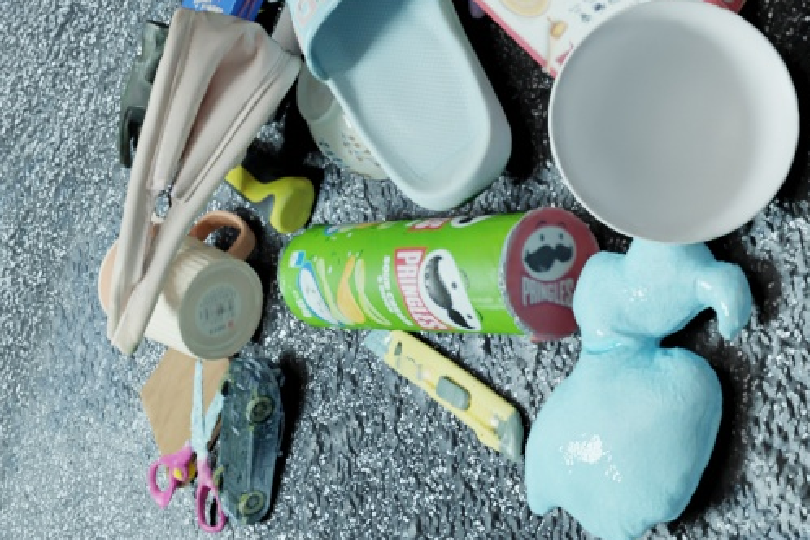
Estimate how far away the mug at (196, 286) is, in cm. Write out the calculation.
Edge pixels: (97, 289), (263, 290)
Real size across the line of sight: about 12.6 cm
Size in pixels = sqrt((263 - 97)^2 + (290 - 289)^2) = 166 px
Focal length: about 1490 px
Distance from the camera = focal length * real size / size in pixels = 1490 * 12.6 / 166 = 113.1 cm
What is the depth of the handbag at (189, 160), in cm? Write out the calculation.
Edge pixels: (283, 46), (110, 340)
Real size across the line of sight: about 23.3 cm
Size in pixels = sqrt((283 - 110)^2 + (340 - 46)^2) = 341 px
Distance from the camera = focal length * real size / size in pixels = 1490 * 23.3 / 341 = 101.8 cm
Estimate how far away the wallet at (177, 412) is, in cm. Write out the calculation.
Edge pixels: (209, 360), (156, 462)
Real size across the line of sight: about 8.9 cm
Size in pixels = sqrt((209 - 156)^2 + (462 - 360)^2) = 115 px
Distance from the camera = focal length * real size / size in pixels = 1490 * 8.9 / 115 = 115.3 cm
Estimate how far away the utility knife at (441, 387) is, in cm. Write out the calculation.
Edge pixels: (372, 331), (522, 453)
Real size across the line of sight: about 11.8 cm
Size in pixels = sqrt((522 - 372)^2 + (453 - 331)^2) = 193 px
Distance from the camera = focal length * real size / size in pixels = 1490 * 11.8 / 193 = 91.1 cm
